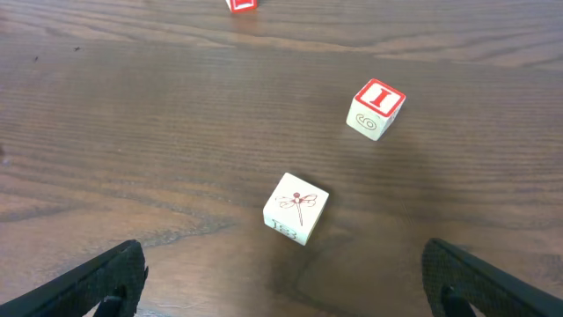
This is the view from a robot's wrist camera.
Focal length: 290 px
**Question:** Which object lies further away from the lens, the dragonfly block @ (296, 209) or pixel (212, 29)?
**Answer:** Pixel (212, 29).

**Question:** How far off is the dragonfly block @ (296, 209) from pixel (431, 264)?
**Answer:** Around 8.9 cm.

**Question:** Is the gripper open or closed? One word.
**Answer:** Open

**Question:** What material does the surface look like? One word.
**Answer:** Wood

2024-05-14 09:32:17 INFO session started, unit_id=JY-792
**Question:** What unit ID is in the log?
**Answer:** The unit ID in the log is JY-792.

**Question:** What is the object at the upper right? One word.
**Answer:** Block

